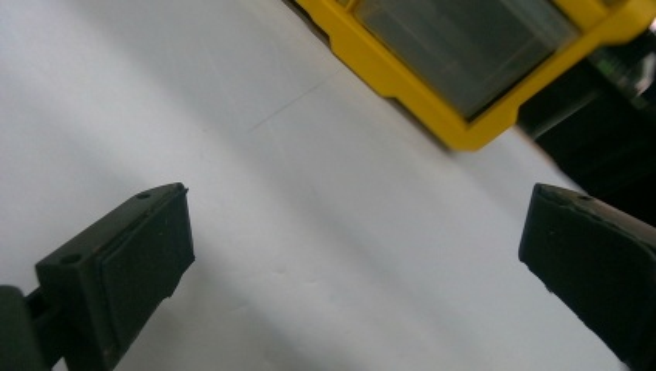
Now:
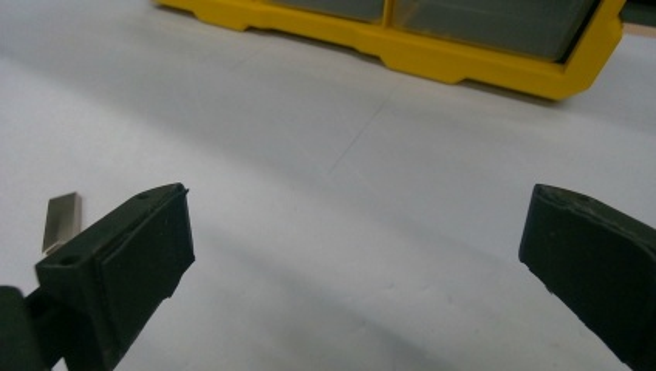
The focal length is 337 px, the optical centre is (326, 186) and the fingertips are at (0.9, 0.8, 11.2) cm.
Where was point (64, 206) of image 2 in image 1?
out of view
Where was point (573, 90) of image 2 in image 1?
[466, 147]
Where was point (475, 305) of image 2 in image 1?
[353, 307]
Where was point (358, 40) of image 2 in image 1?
[316, 8]
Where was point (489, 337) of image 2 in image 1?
[357, 340]
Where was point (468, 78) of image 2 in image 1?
[397, 97]
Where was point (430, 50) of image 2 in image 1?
[378, 56]
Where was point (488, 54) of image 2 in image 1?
[420, 86]
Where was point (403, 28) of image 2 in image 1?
[361, 21]
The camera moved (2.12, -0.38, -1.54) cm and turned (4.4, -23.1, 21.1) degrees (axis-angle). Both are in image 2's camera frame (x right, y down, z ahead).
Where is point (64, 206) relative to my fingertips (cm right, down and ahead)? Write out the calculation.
Same point in image 1: out of view, so can't triangulate
Depth ≈ 16.0 cm
Right of the camera ≈ -12.6 cm
Down from the camera ≈ 1.0 cm
From the fingertips = (right, down, depth) - fingertips = (-12.6, 1.0, 16.0) - (0.9, 0.8, 11.2) = (-13.5, 0.2, 4.8) cm
Would the fingertips close on that exact spot? no
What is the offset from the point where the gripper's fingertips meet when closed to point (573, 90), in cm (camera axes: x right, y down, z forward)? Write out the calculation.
Same point in image 1: (466, 147)
Lens distortion: small
Corrected for the turn = (466, 147) rotated by (-4.4, 23.1, -21.1) degrees = (634, 74)
Parallax in x = 634 - 573 = 61 px
Pixels from centre = 634 - 326 = 308 px
Depth = (focal length × move right - pixels from centre × move ahead) / parallax = (337 × 2.12 - 308 × (-1.54)) / 61 = (714.44 - (-474.32)) / 61 = 1188.76 / 61 = 19.5 cm
Right of the camera = (x - centre x) × depth / focal length = (573 - 326) × 19.5 / 337 = 14.3 cm
Down from the camera = (y - centre y) × depth / focal length = (90 - 186) × 19.5 / 337 = -5.6 cm
From the fingertips = (right, down, depth) - fingertips = (14.3, -5.6, 19.5) - (0.9, 0.8, 11.2) = (13.4, -6.4, 8.3) cm
Would the fingertips close on that exact spot? no
